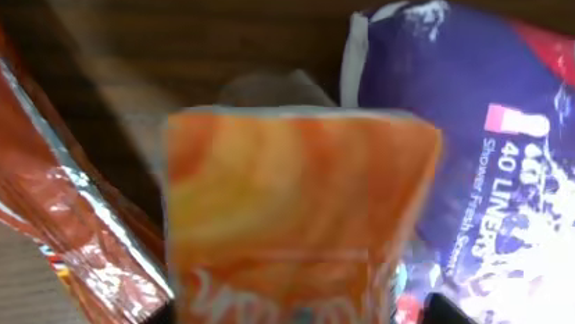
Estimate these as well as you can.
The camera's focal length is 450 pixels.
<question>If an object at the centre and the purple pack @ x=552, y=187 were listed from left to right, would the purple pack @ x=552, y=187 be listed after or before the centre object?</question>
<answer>after</answer>
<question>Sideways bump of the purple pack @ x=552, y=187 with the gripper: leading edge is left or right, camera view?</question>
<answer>right</answer>
